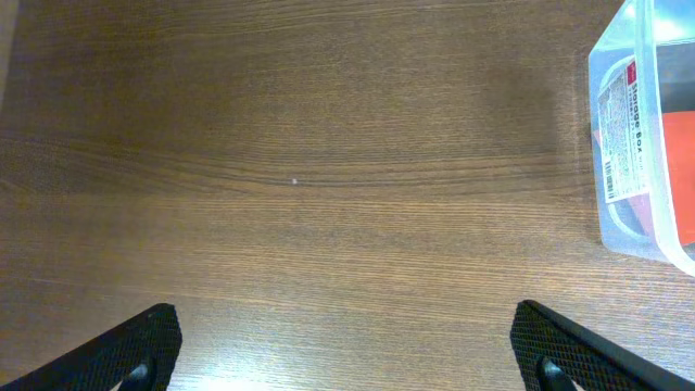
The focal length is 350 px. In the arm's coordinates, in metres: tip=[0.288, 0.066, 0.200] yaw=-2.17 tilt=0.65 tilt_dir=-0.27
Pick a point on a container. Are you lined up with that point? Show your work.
Container: at (643, 53)
Spot straight below the gripper: (406, 273)
Offset right in the image ≈ 0.139 m
Offset up in the image ≈ 0.126 m
Image right, in the arm's axes = (cos(yaw), sin(yaw)) = (cos(-2.17), sin(-2.17)) = (-0.564, -0.826)
Image up, in the arm's axes = (-sin(yaw), cos(yaw)) = (0.826, -0.564)
Move = offset right × image right + offset up × image up = 0.139 × (-0.564, -0.826) + 0.126 × (0.826, -0.564) = (0.026, -0.186) m
New position = tip + move = (0.288, 0.066) + (0.026, -0.186) = (0.314, -0.120) m
Distance to move = √(0.026² + (-0.186)²) = 0.188 m
Lined up (within 0.02 m)? 0.188 ≥ 0.02, so no
